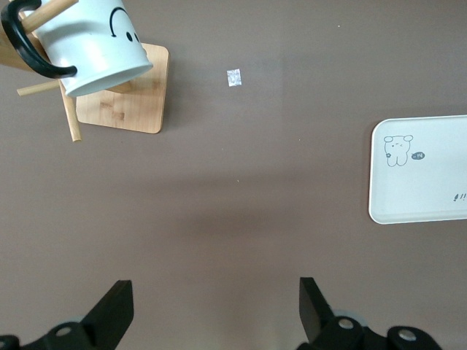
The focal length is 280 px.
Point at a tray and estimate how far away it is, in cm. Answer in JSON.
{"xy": [419, 153], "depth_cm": 57.6}
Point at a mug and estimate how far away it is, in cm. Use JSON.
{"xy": [91, 44], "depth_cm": 25.5}
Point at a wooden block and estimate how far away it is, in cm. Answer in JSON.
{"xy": [135, 109], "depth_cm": 53.6}
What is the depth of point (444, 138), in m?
0.571
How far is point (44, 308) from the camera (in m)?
0.622
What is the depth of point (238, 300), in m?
0.633
